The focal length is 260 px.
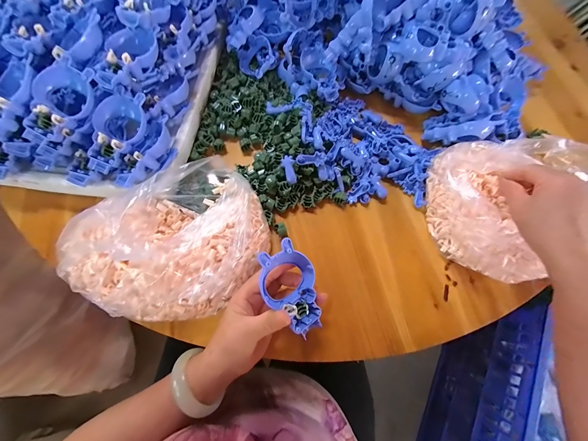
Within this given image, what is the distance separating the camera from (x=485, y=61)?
40.4 centimetres

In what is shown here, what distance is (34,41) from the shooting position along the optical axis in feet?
0.997

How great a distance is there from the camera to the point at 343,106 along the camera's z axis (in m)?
0.436

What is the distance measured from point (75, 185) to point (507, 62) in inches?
25.17

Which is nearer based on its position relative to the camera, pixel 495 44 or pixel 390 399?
pixel 495 44

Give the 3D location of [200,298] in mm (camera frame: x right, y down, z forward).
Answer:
(-107, 89, 296)

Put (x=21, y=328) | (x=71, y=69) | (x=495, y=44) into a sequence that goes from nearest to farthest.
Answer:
(x=71, y=69) < (x=495, y=44) < (x=21, y=328)

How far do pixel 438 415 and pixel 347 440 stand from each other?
2.407ft

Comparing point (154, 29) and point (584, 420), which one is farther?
point (154, 29)

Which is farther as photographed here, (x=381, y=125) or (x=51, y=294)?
(x=51, y=294)

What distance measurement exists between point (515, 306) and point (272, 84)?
1.590ft

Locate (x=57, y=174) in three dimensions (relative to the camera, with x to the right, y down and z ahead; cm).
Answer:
(-30.6, -5.9, 33.4)

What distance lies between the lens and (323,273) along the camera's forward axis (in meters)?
0.340

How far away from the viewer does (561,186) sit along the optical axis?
0.249 metres

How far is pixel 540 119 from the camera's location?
48.1 cm

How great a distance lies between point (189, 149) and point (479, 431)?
99.5 cm

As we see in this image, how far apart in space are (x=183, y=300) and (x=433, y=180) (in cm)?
36.0

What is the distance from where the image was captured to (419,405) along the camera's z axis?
37.29 inches

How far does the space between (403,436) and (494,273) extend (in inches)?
36.66

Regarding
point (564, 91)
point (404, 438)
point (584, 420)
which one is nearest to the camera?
point (584, 420)

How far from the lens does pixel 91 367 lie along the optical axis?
0.813 m

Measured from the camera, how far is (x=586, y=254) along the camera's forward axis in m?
0.228

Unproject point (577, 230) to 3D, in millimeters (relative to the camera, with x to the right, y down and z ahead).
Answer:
(256, 9, 233)
